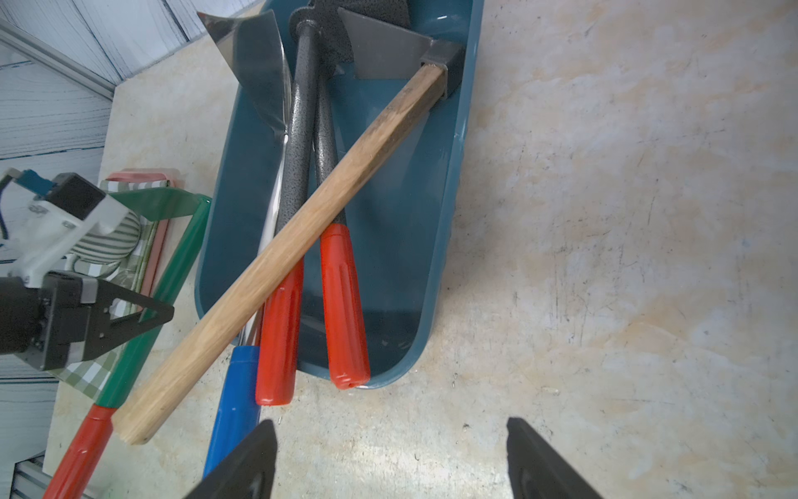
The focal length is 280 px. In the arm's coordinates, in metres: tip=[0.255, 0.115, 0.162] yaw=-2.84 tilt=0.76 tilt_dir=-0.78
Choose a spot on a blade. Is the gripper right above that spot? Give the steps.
Blade: pixel (247, 40)
Going straight down, the gripper lands at: (470, 364)
Gap right in the image ≈ -0.159 m
Gap up in the image ≈ 0.255 m
Image right, in the arm's axes = (cos(yaw), sin(yaw)) = (cos(-2.84), sin(-2.84)) = (-0.955, -0.297)
Image up, in the arm's axes = (-sin(yaw), cos(yaw)) = (0.297, -0.955)
Move = gap right * image right + gap up * image up = -0.159 * (-0.955, -0.297) + 0.255 * (0.297, -0.955) = (0.228, -0.196) m
Target = tip + move = (0.255, 0.115) + (0.228, -0.196) = (0.483, -0.081) m
Distance to move = sqrt(0.228^2 + (-0.196)^2) = 0.301 m
Lined up (within 0.02 m)? 0.301 >= 0.02, so no
